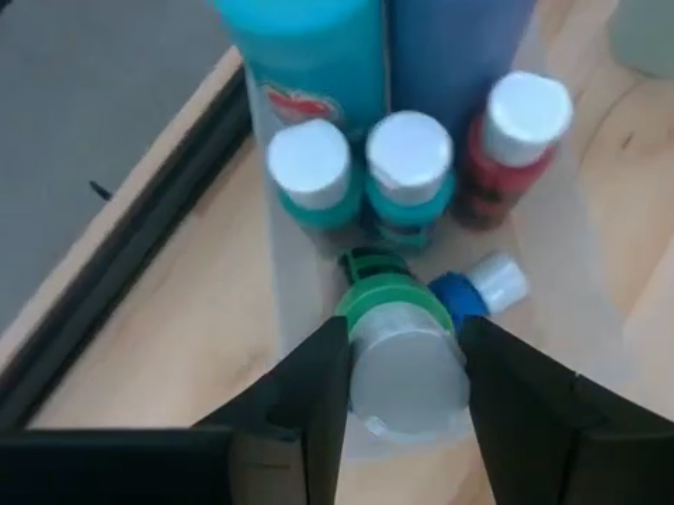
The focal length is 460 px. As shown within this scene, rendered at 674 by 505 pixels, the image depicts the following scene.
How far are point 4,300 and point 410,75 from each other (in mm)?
1431

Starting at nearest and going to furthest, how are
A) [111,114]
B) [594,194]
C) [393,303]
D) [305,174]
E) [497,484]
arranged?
[497,484]
[393,303]
[305,174]
[594,194]
[111,114]

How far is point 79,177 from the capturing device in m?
1.291

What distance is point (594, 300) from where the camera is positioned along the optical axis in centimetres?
22.4

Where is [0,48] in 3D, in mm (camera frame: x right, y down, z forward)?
(-984, -600, 1407)

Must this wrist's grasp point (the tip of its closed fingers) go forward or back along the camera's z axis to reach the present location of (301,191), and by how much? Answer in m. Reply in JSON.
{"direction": "forward", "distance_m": 0.048}

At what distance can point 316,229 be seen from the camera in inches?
7.76

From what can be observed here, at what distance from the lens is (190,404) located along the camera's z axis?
240 mm

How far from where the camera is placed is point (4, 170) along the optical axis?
4.351ft

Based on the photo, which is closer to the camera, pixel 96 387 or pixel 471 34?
pixel 471 34

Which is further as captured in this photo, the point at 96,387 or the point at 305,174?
the point at 96,387

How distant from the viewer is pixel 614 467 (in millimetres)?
49

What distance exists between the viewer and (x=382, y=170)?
0.148m

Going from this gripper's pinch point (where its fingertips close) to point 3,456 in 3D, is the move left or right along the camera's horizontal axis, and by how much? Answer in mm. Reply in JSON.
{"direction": "left", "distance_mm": 43}

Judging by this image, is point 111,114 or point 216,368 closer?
point 216,368

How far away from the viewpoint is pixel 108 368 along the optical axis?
25.0cm

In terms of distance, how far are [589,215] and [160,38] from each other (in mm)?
1411

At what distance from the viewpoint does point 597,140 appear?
24.1 cm

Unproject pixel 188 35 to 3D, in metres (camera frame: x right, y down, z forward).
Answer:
(-0.421, -0.620, 1.332)

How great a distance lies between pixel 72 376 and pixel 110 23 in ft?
4.729

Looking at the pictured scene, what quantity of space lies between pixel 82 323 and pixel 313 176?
167 mm

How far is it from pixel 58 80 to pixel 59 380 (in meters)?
1.401

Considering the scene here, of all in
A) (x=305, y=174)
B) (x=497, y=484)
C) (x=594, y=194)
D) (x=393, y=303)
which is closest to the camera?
(x=497, y=484)

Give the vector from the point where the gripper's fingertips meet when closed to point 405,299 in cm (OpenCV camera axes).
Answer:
(-0.1, -0.8, 0.8)

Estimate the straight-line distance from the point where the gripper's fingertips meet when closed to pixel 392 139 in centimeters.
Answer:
7.1

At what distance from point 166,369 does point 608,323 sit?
231 mm

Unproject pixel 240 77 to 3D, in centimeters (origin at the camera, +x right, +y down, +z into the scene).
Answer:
(-5.4, -9.9, 26.2)
